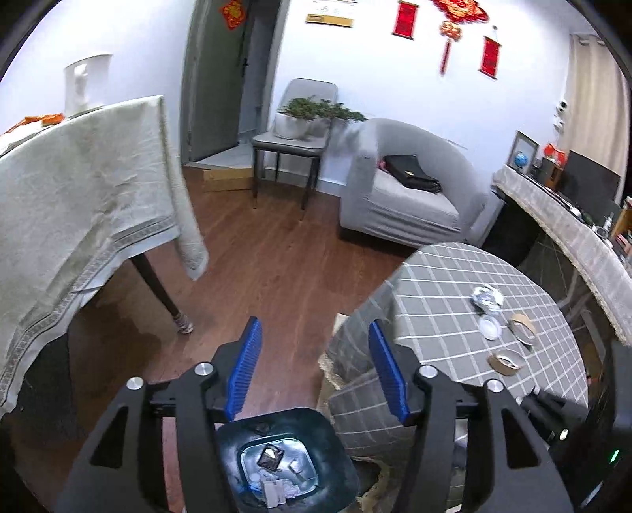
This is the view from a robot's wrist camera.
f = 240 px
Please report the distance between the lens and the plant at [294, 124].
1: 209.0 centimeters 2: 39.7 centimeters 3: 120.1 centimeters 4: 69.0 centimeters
3
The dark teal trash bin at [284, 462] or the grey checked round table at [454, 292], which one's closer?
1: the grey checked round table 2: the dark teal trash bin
1
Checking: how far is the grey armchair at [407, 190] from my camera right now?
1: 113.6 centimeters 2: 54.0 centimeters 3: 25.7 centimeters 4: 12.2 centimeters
1
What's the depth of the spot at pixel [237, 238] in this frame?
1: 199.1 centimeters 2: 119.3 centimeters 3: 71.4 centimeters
2
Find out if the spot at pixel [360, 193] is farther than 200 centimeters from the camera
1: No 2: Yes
1
